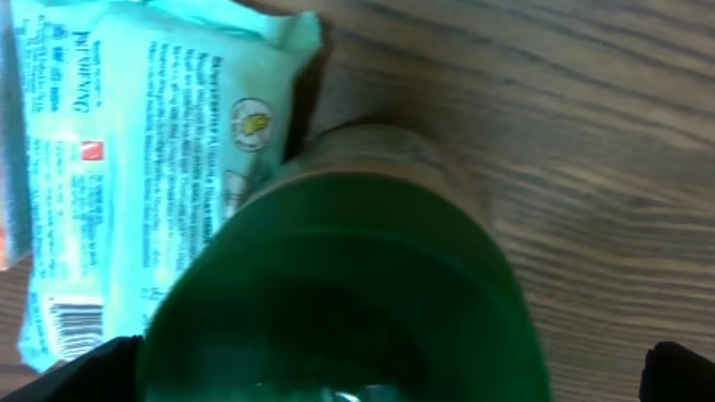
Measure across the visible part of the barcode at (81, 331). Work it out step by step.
True span: about 1.4 cm
Edge pixels: (54, 331), (102, 331)
Span in the image = 102 - 54 = 48 px
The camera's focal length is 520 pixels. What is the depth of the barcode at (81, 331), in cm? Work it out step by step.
Depth = focal length * true span / span in the image = 520 * 1.4 / 48 = 15.2 cm
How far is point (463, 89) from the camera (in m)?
0.15
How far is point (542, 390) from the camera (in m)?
0.08
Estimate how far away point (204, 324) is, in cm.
7.6
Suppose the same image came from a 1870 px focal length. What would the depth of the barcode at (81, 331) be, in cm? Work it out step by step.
Depth = focal length * true span / span in the image = 1870 * 1.4 / 48 = 54.5 cm
